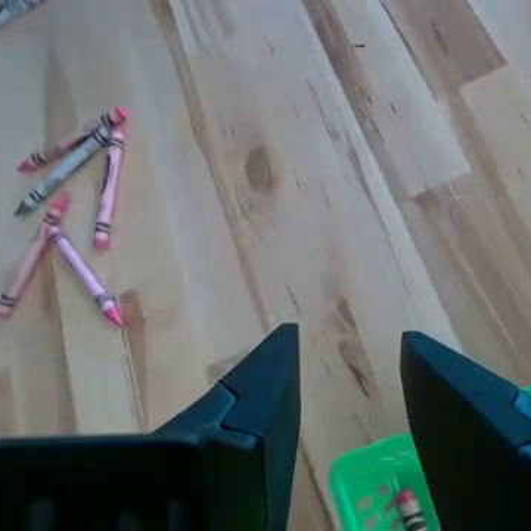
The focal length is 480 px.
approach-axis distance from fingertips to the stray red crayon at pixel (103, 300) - 17.3 centimetres
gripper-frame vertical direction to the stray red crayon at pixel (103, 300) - down
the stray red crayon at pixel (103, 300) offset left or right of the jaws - left 14.4 centimetres
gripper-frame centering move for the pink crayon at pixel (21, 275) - left 21.0 centimetres / down 6.1 centimetres
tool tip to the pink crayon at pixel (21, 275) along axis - 20.0 centimetres
